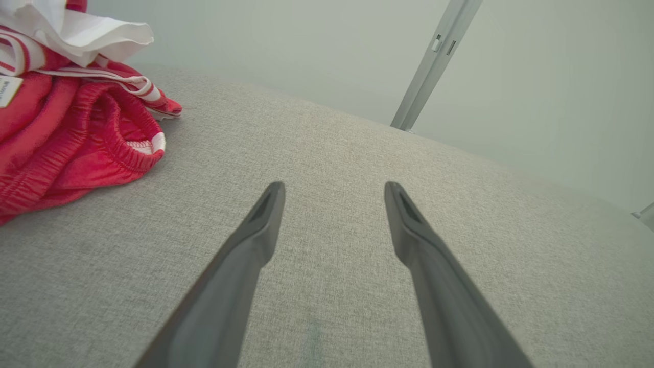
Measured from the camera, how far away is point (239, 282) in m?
0.066

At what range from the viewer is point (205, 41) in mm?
651

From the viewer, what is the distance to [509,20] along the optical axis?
569 millimetres

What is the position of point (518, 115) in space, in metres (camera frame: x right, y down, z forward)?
(0.557, -0.178, 0.704)

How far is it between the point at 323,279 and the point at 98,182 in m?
0.181

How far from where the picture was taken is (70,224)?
16.3 cm

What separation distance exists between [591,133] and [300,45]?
0.888m

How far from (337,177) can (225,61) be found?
1.944ft

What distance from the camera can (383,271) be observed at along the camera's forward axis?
20.1cm

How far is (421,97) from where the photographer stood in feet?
2.328

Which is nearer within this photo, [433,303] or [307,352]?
[433,303]

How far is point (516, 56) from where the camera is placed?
61.4 centimetres

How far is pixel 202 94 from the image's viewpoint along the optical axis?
0.336 meters

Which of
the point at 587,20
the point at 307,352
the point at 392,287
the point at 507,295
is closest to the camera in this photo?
the point at 307,352

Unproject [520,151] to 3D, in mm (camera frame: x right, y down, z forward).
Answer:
(614, -80, 772)

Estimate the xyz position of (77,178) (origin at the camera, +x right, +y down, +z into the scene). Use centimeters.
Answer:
(-17.8, 0.1, 17.1)

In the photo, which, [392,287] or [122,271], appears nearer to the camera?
[122,271]

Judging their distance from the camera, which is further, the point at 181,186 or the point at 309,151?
the point at 309,151

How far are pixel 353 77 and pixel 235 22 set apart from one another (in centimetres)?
33.2

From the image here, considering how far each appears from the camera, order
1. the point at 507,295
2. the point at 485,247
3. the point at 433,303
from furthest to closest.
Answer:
the point at 485,247 → the point at 507,295 → the point at 433,303

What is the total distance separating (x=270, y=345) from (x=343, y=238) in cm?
9.4

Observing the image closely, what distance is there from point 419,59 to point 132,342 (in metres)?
0.731

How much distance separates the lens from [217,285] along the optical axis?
0.204ft
